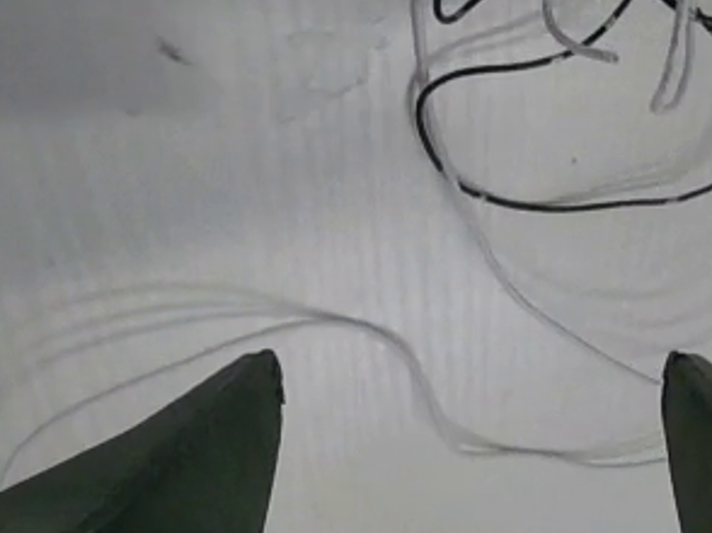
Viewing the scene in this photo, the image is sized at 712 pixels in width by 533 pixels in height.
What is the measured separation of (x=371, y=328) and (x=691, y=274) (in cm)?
8.4

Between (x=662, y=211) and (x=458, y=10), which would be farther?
(x=662, y=211)

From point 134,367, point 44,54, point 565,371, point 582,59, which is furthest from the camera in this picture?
point 565,371

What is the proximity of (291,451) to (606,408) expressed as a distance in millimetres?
88

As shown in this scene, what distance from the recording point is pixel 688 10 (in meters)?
0.190

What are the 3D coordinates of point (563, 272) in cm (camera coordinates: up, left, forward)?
(-0.1, -5.0, 22.5)

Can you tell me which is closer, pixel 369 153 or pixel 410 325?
pixel 369 153

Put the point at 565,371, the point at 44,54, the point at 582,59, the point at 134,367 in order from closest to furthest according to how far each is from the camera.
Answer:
the point at 44,54, the point at 582,59, the point at 134,367, the point at 565,371

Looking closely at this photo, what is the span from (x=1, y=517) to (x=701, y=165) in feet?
0.577

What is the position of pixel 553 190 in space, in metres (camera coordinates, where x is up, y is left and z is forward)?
(0.017, -0.044, 0.210)

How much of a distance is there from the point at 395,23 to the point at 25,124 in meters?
0.069

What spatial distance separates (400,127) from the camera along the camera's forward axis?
0.192 m

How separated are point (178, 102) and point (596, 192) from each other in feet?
0.311

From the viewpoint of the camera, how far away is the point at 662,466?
282 millimetres

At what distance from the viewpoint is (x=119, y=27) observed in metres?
0.168

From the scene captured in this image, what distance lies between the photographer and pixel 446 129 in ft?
0.639

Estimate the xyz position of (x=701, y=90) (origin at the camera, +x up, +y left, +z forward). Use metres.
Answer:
(0.039, -0.076, 0.203)

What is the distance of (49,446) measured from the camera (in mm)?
220

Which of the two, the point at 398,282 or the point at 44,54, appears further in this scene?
the point at 398,282

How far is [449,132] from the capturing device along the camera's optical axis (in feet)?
0.641

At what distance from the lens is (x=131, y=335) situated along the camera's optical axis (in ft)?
0.682

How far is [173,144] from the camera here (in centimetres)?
18.4

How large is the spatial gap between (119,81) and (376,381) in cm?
9.6
